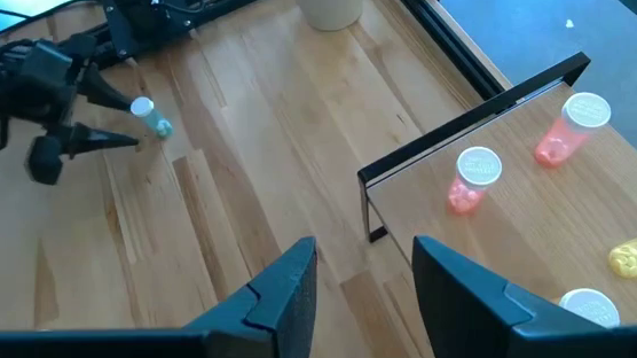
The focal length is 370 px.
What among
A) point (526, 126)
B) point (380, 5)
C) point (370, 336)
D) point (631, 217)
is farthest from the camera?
point (380, 5)

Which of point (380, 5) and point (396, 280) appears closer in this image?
point (396, 280)

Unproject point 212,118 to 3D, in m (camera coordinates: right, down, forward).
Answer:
(-0.148, -0.084, 0.528)

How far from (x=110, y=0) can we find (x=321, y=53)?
0.34 m

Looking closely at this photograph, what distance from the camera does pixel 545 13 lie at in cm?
152.9

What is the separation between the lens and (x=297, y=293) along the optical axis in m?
0.07

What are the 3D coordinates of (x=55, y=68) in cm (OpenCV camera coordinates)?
(-27.2, -11.4, 39.6)

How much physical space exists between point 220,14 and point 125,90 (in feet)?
0.62

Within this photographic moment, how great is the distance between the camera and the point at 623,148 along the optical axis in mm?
278

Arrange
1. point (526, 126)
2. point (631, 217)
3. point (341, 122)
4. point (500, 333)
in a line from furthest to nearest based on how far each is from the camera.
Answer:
point (341, 122)
point (526, 126)
point (631, 217)
point (500, 333)

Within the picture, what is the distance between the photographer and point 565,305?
0.607 feet

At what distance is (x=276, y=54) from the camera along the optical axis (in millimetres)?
558

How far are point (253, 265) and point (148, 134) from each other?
0.25 meters

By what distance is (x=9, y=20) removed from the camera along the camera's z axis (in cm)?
66.3

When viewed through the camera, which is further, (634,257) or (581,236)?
(581,236)

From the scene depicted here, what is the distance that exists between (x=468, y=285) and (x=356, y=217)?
36.9 centimetres

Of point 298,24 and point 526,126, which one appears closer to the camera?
point 526,126

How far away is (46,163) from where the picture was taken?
0.40m

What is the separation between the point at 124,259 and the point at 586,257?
477mm

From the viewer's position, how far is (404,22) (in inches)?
21.54

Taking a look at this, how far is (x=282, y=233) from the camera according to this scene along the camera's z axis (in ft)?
1.46

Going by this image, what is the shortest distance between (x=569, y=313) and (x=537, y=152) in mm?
259

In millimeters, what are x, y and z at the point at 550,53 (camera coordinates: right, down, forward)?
(932, -504, 1448)
